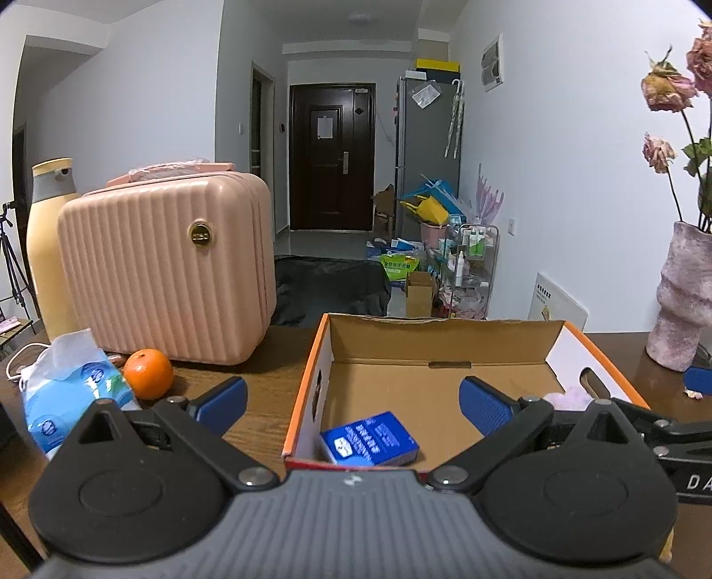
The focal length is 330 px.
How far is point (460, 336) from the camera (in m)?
0.407
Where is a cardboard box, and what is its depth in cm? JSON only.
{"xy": [418, 284], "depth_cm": 210.3}
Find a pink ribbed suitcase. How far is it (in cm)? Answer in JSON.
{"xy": [169, 264], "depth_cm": 33.7}
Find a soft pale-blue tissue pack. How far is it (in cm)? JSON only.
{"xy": [72, 373], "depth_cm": 26.1}
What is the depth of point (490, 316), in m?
1.971
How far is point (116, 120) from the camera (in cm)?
210.5
